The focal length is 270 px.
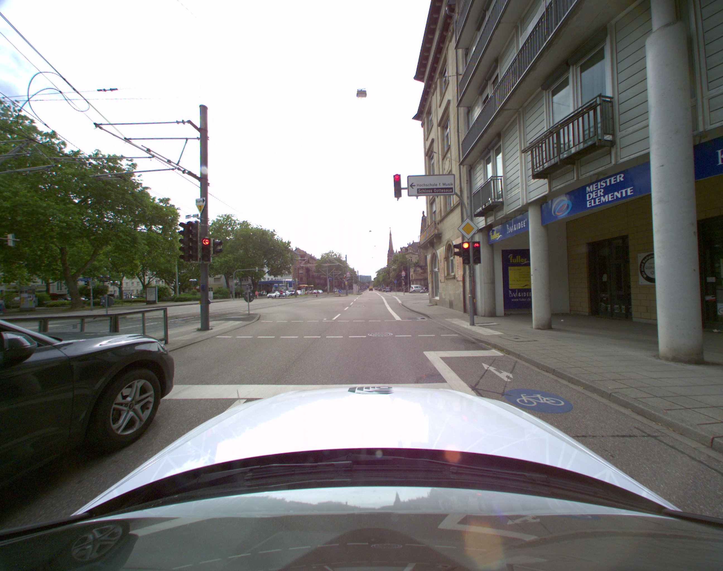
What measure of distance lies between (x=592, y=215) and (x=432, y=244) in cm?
1003

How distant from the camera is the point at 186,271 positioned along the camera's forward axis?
72.1 meters

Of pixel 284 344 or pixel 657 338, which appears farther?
pixel 284 344

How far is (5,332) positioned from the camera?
6.23 feet

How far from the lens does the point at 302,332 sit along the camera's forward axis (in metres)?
8.98

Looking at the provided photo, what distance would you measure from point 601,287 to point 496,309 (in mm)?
4123

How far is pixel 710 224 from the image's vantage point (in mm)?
8024

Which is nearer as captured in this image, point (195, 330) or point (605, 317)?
point (195, 330)

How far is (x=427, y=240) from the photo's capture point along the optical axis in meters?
19.5

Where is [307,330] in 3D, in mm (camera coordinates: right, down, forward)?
(-2038, 1583, 9387)

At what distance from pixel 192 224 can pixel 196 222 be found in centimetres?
16

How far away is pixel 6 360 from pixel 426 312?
13.8 m

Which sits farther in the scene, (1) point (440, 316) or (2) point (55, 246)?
(2) point (55, 246)

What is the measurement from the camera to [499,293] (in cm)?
1218

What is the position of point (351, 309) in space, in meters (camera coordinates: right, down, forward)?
(-1.06, 1.77, 19.01)

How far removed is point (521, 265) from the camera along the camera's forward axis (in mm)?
12229

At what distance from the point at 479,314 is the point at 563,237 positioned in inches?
199

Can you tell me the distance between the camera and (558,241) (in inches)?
478

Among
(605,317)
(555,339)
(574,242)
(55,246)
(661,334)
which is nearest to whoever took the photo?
(661,334)

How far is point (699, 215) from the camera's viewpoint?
286 inches

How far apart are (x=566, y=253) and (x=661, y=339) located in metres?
8.55

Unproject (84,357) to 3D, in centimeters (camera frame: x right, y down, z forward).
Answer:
(-232, 59, 223)

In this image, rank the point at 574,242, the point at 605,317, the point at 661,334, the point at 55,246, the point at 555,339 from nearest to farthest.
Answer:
the point at 661,334 < the point at 555,339 < the point at 605,317 < the point at 574,242 < the point at 55,246
